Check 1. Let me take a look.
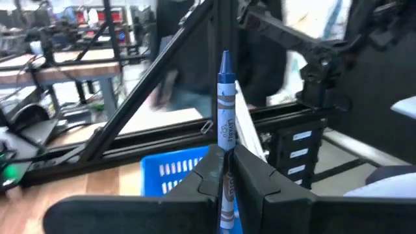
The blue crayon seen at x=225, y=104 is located 3 centimeters from the end effector's fingertips.
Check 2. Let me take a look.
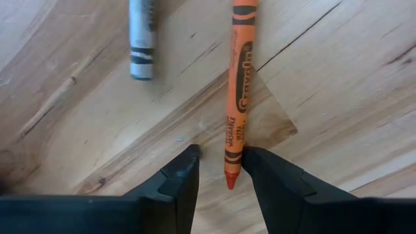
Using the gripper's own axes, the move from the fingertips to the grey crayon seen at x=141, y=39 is 4 centimeters to the left, 6 centimeters up and 1 centimeter back.
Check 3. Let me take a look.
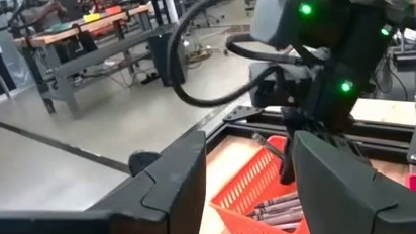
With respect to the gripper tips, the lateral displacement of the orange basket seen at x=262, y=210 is 4 centimeters to the right.
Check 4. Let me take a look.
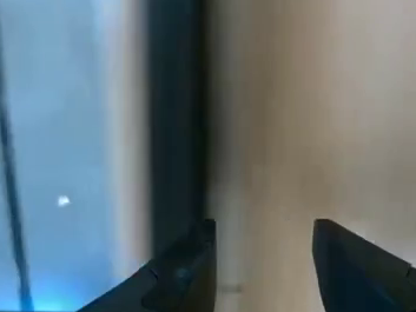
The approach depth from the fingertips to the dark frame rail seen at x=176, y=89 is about 2 centimeters.
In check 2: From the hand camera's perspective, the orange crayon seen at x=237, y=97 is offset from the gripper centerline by 3 centimeters up.
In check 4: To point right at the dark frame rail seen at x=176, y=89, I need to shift 3 centimeters to the left and 4 centimeters up.
